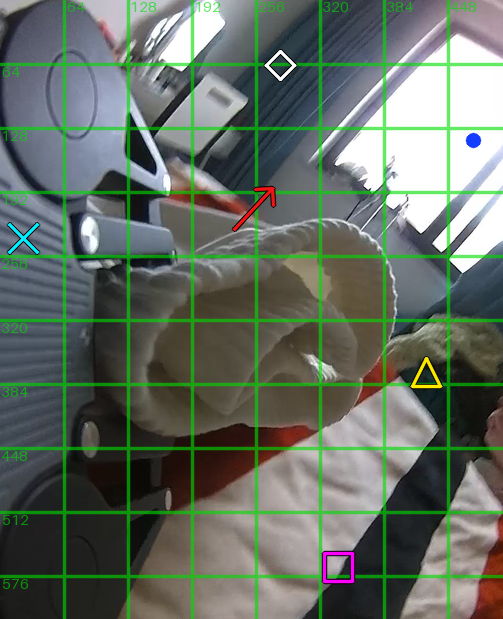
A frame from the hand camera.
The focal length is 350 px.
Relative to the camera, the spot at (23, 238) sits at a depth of 4 cm.
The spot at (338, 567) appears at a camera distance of 22 cm.
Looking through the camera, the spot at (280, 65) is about 179 cm away.
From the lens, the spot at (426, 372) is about 109 cm away.
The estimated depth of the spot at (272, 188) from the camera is 197 cm.
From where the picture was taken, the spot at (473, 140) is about 148 cm away.
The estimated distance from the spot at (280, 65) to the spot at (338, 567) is 234 cm.
